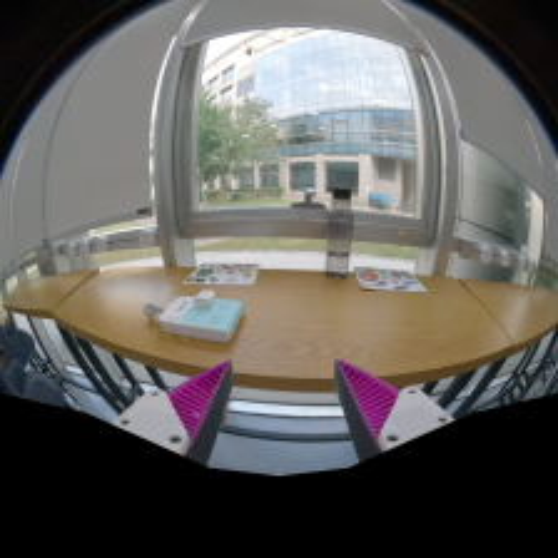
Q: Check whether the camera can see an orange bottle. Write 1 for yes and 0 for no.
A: 0
